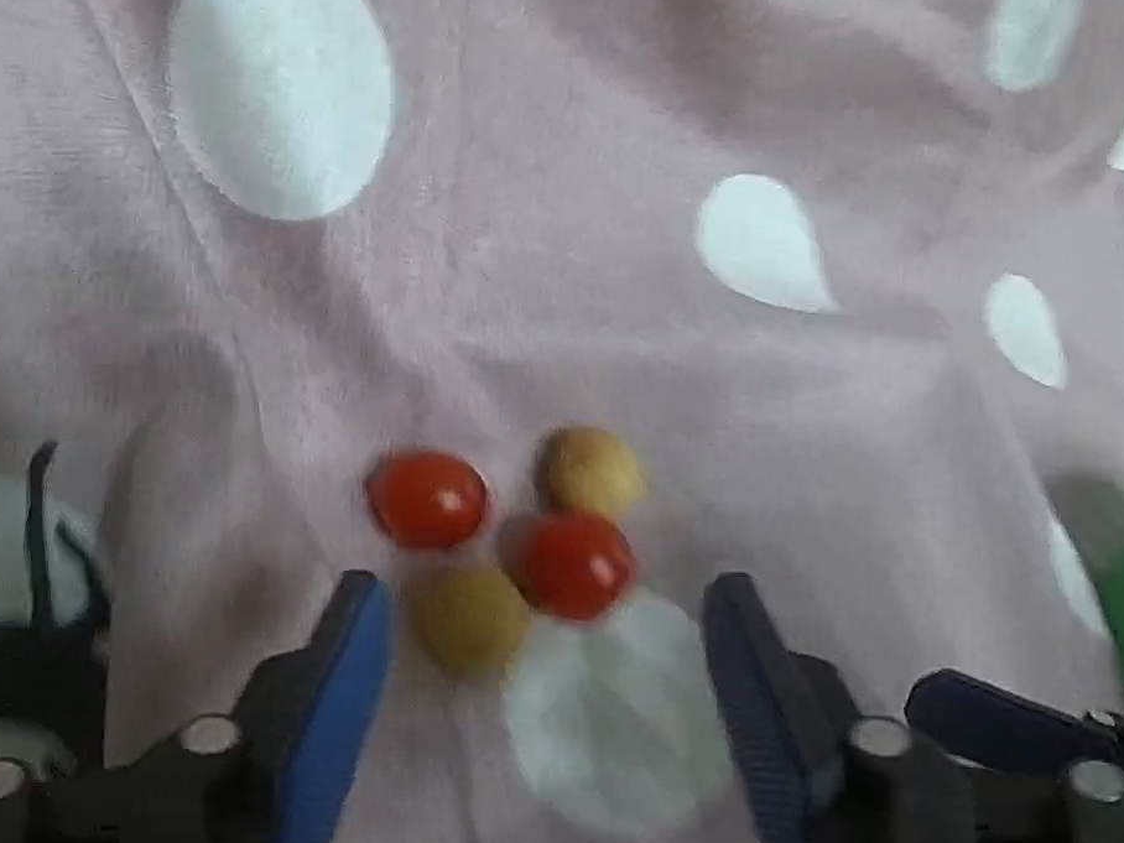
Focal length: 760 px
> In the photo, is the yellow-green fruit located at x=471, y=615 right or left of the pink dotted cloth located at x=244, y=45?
right
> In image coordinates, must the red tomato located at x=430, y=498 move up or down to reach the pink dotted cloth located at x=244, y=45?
up
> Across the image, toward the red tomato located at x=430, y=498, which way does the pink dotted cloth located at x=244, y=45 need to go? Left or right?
right
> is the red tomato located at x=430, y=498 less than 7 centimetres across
yep
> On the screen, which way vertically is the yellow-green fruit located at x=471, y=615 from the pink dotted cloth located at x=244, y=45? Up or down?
down
